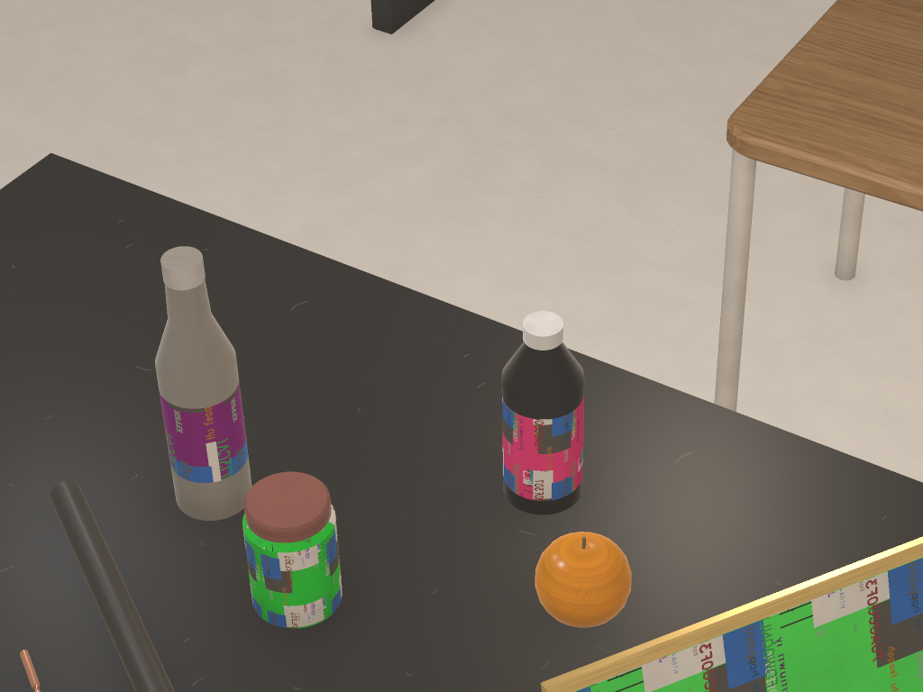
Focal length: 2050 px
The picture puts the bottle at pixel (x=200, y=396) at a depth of 4.9 ft.
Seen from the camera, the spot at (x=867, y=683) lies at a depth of 4.1 ft.
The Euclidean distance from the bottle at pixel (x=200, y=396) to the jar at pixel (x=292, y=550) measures 0.5 ft.
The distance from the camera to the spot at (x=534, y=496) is 5.1 ft.
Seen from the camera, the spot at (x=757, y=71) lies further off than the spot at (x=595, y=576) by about 5.9 ft.
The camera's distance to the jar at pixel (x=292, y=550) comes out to 4.7 ft.
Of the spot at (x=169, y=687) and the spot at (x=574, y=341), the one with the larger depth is the spot at (x=574, y=341).
